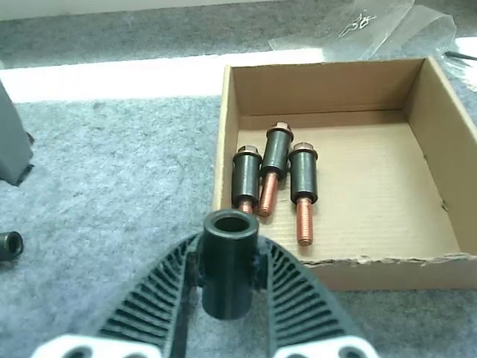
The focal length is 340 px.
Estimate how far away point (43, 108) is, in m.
0.311
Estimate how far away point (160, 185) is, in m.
0.250
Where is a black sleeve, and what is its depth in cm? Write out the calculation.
Location: (227, 287)
Endpoints: (223, 319), (229, 210)
Size in the image = sqrt((229 - 223)^2 + (319 - 210)^2) = 109 px
Actual size: about 3.8 cm
Depth = focal length * actual size / size in the image = 340 * 3.8 / 109 = 11.9 cm
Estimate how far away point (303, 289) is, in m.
0.096
